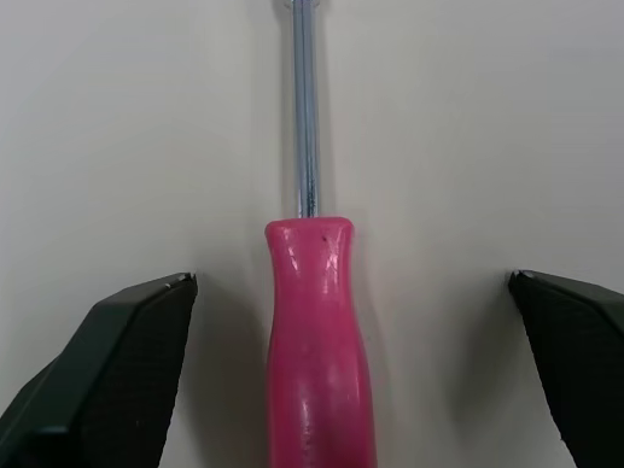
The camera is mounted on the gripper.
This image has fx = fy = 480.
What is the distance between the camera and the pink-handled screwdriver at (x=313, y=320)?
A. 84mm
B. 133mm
A
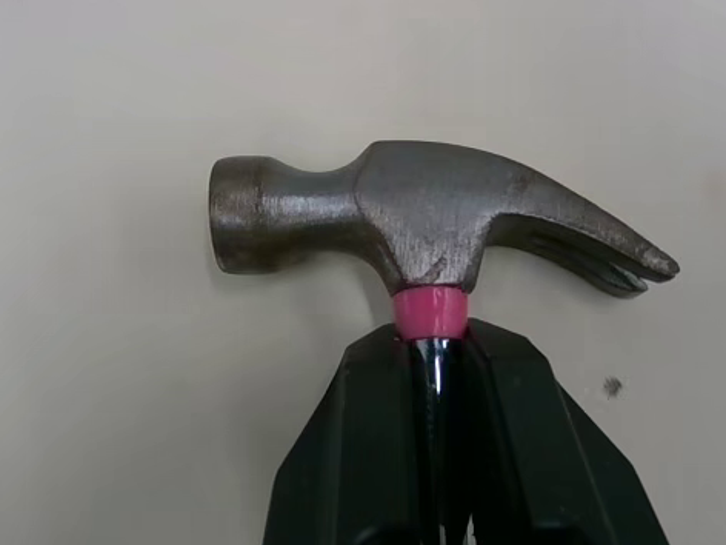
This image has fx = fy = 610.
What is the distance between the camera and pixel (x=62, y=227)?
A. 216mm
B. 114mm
B
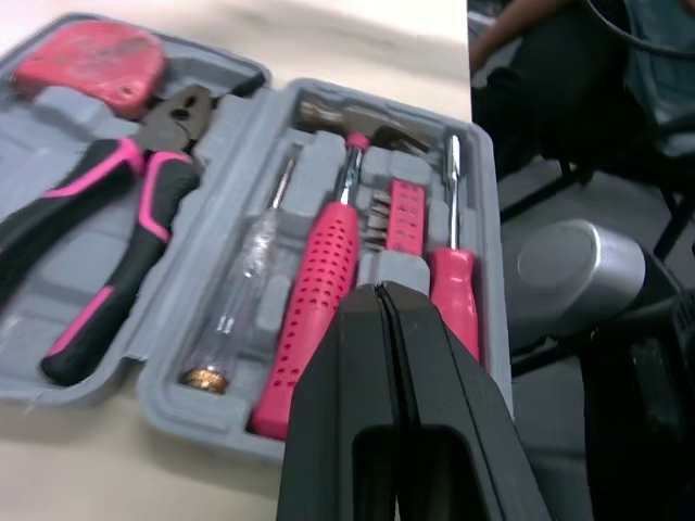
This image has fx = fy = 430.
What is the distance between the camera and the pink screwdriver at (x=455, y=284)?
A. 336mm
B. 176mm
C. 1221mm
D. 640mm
B
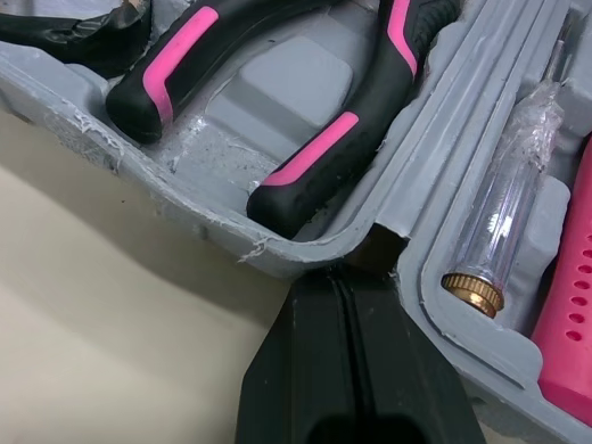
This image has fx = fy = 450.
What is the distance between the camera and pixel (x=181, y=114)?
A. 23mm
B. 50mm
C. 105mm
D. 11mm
C
